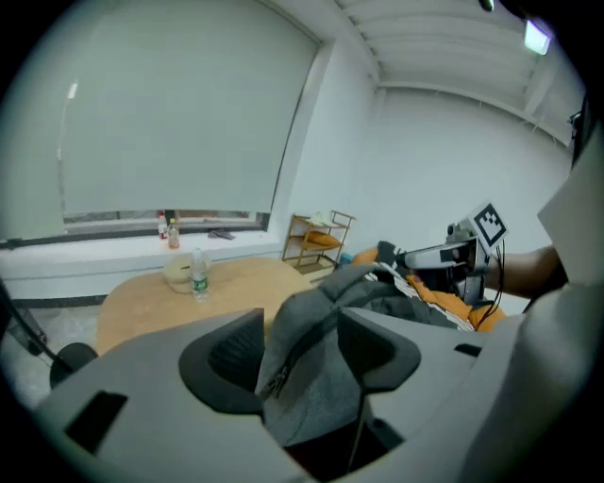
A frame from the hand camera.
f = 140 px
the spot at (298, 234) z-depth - 6 feet
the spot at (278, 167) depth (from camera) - 5 feet
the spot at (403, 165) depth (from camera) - 6 feet
